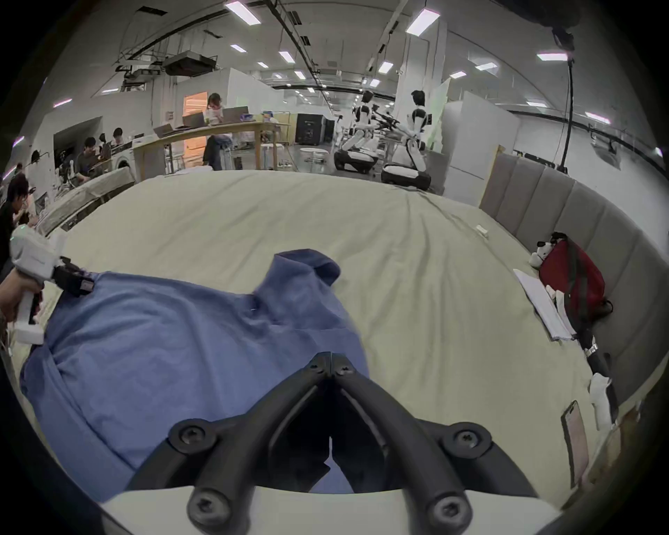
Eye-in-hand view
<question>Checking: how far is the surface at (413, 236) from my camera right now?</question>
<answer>Close to 43.3 cm.</answer>
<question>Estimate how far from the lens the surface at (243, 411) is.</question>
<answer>13.0 cm.</answer>
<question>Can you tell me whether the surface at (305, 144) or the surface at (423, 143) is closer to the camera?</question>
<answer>The surface at (423, 143) sits closer.</answer>
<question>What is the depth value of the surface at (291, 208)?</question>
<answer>Looks like 47.3 cm.</answer>
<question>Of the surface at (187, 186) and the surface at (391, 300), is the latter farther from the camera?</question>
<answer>nope</answer>
